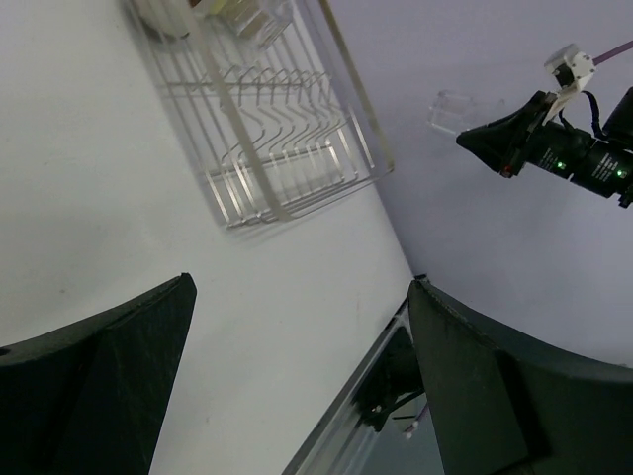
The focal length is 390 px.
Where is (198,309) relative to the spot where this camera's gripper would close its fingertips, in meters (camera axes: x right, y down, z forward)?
(-0.115, 0.054, 0.251)

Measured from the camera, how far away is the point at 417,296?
138 millimetres

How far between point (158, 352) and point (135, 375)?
0.014m

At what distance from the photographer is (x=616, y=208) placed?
638 millimetres

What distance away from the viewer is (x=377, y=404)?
1.891 feet

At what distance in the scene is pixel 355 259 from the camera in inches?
26.11

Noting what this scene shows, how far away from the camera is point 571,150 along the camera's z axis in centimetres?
45.6

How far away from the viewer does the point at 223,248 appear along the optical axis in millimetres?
447

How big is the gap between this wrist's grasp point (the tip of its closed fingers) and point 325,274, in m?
0.439

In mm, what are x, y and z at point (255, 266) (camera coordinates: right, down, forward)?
(-74, 33, 479)

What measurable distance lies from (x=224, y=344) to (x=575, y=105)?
0.644 metres

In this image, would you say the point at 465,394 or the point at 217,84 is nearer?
the point at 465,394

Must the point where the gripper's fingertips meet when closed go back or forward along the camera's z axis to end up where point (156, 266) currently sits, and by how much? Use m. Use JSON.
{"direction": "forward", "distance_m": 0.228}

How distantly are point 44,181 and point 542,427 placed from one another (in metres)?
0.376

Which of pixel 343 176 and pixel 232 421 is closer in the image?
pixel 232 421

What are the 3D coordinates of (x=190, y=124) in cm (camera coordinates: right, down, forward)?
(-14.8, -13.7, 45.7)

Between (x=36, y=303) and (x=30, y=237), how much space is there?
5.3 cm

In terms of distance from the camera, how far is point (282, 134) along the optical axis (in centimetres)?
59.1

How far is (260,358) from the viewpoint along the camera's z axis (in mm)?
447

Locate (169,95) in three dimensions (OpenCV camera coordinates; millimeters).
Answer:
(-169, -167, 445)

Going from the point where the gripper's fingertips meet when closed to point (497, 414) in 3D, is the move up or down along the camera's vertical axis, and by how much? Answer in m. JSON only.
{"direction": "down", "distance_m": 0.017}

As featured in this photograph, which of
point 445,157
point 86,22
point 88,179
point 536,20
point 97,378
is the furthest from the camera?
point 445,157

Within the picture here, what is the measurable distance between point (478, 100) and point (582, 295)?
1.340 ft

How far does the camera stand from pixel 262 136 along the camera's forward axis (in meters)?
0.542

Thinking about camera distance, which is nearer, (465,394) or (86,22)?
(465,394)

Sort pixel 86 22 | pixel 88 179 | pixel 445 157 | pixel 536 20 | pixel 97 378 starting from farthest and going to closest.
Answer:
pixel 445 157 → pixel 536 20 → pixel 86 22 → pixel 88 179 → pixel 97 378

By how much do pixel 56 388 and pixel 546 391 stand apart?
0.283ft
